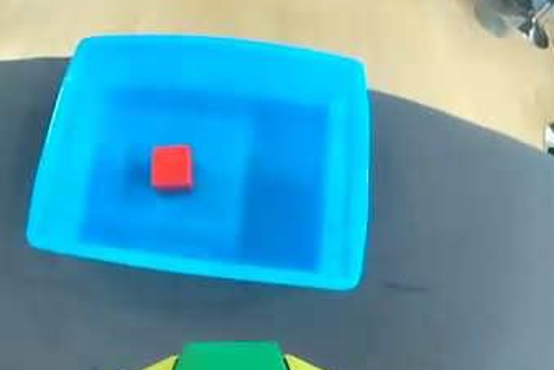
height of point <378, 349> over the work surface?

Its height is 0.0 centimetres.

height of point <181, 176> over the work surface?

Its height is 3.5 centimetres.

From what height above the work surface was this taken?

The camera is at 28.3 centimetres.

